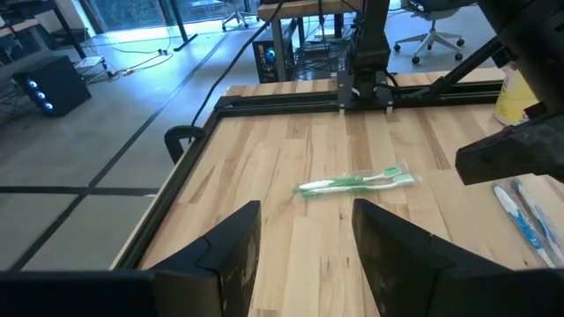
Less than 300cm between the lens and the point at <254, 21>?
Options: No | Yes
No
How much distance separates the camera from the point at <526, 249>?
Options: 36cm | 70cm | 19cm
36cm
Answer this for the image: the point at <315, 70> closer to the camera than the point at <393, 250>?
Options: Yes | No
No
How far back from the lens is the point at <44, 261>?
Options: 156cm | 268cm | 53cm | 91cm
156cm
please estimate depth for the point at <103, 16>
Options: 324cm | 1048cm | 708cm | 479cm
479cm
